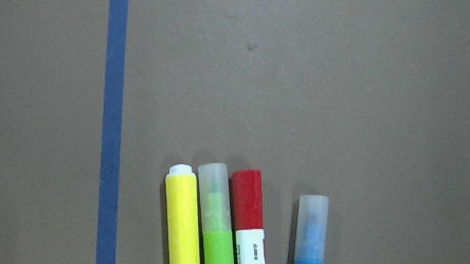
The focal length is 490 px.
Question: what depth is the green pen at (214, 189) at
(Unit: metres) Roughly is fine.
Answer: The camera is 0.26 metres from the green pen at (214, 189).

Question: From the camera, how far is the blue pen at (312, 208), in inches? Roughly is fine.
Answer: Close to 10 inches.

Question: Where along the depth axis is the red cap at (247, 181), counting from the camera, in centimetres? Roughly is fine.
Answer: 26 centimetres, roughly.

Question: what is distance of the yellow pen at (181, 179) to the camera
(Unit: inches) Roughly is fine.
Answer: Around 10 inches.

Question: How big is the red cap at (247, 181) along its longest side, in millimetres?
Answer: I make the red cap at (247, 181) about 31 millimetres.

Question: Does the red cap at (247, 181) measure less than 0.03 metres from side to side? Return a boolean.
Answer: true

